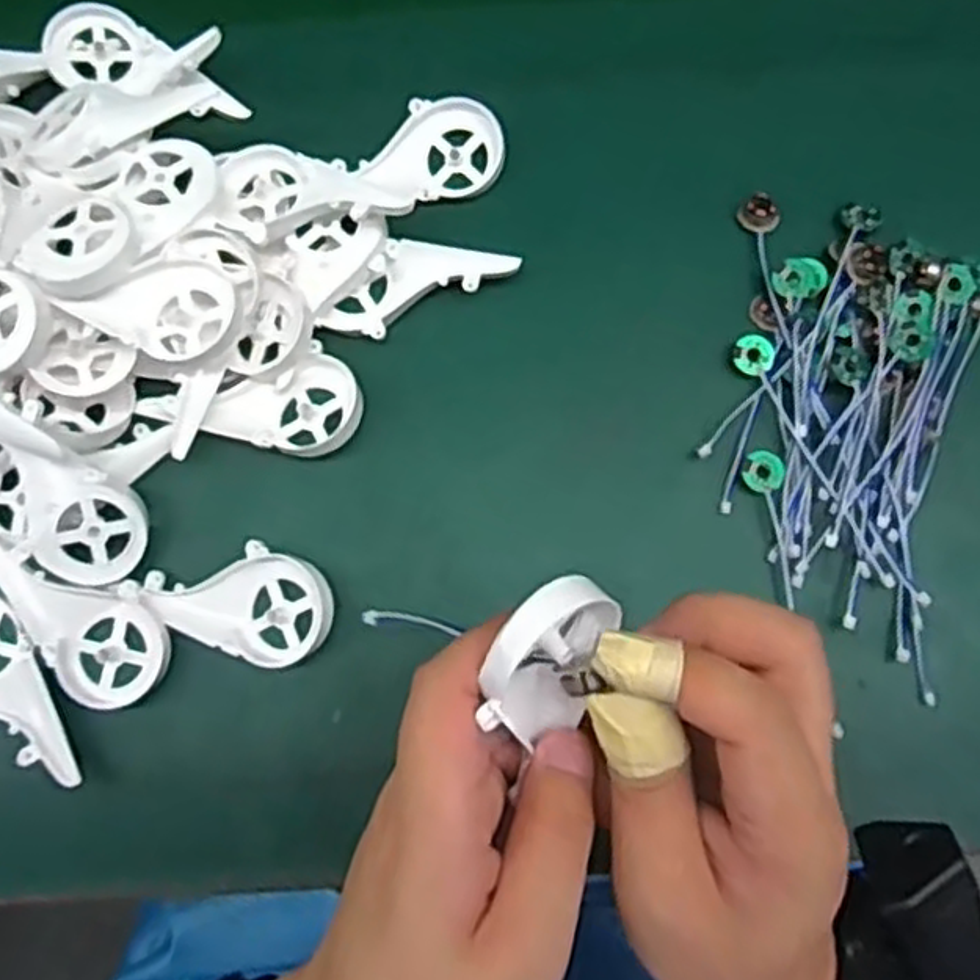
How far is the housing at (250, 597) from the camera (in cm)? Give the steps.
Edges: (148, 573), (323, 643)
Actual span ≈ 7.8 cm
Span in the image = sqrt((323 - 148)^2 + (643 - 573)^2) = 188 px
Focal length ≈ 970 px
Depth = focal length * actual span / span in the image = 970 * 7.8 / 188 = 40.2 cm
